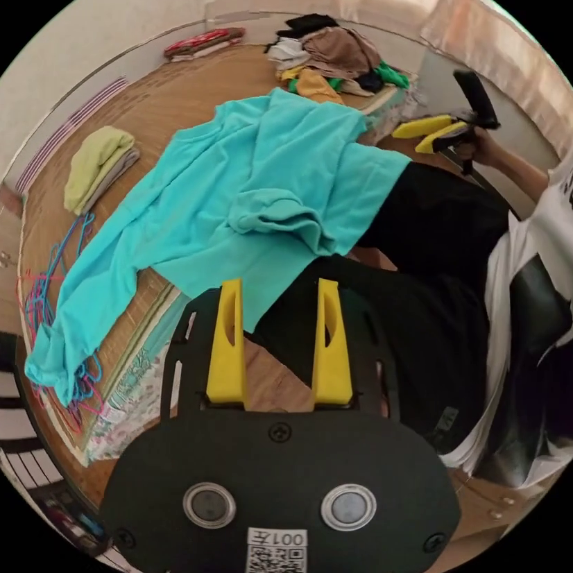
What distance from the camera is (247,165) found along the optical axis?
0.32 meters

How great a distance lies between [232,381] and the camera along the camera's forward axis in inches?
2.61

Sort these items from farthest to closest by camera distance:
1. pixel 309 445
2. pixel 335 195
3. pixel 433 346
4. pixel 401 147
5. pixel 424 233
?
1. pixel 401 147
2. pixel 335 195
3. pixel 424 233
4. pixel 433 346
5. pixel 309 445

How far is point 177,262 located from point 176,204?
0.12 m

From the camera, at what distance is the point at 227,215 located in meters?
0.27

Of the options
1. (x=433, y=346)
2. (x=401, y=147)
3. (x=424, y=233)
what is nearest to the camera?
(x=433, y=346)

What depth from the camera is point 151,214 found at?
29.2 cm

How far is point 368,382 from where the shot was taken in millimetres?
66

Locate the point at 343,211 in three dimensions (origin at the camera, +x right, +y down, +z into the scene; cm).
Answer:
(8.9, -11.7, 28.7)

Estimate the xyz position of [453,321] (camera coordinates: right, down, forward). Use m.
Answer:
(0.158, 0.034, 0.144)

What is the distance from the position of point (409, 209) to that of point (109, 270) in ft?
1.60

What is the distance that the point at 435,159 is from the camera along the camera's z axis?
1.10m

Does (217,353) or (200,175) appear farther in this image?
(200,175)

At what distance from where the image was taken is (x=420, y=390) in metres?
0.13

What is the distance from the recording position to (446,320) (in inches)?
5.79

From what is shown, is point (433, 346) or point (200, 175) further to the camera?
point (200, 175)

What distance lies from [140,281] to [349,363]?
1.125 feet

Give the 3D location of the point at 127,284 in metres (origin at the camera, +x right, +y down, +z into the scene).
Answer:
(-0.261, -0.001, 0.260)

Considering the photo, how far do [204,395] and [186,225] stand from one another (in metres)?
0.28

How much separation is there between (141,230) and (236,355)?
0.34 metres

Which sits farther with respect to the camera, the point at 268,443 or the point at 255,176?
the point at 255,176

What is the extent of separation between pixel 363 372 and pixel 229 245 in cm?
21.8

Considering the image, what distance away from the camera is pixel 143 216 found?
294 millimetres
